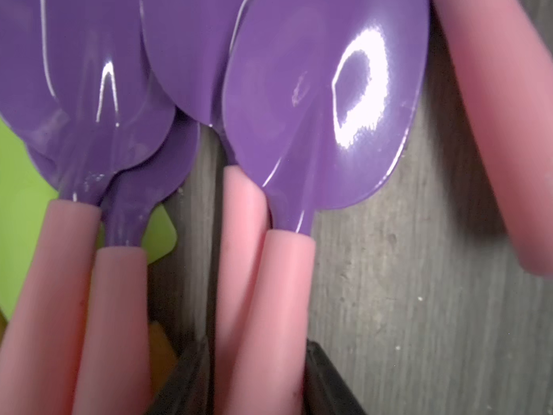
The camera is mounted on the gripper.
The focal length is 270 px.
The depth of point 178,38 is 0.085 meters.
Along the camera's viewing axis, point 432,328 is 0.116 meters out.
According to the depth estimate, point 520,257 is 0.098 meters from the camera.
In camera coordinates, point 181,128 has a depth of 0.100 meters.
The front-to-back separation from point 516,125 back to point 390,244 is 0.021 meters.
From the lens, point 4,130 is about 0.096 meters away.
